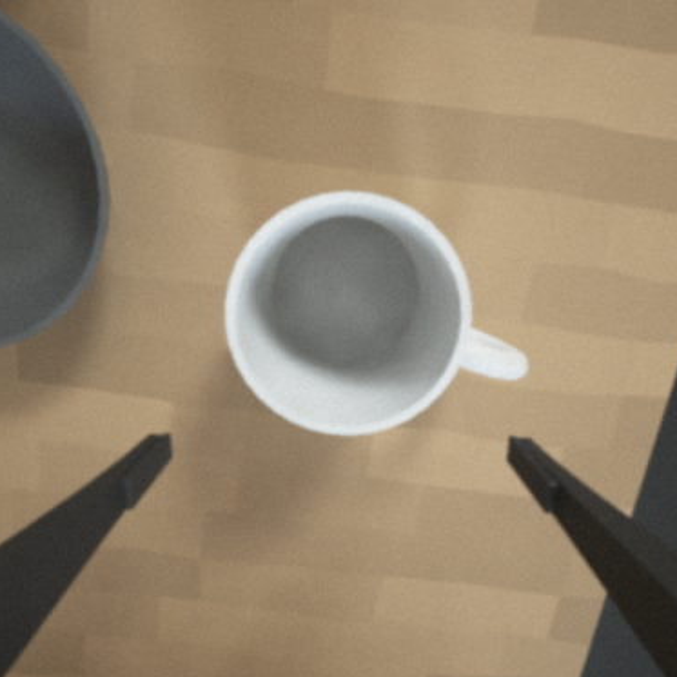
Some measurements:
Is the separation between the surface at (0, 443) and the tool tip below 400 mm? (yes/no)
Yes

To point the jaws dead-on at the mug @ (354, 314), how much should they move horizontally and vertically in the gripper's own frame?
7 mm to the right and 26 mm up

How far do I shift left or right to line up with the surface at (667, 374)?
171 mm to the right

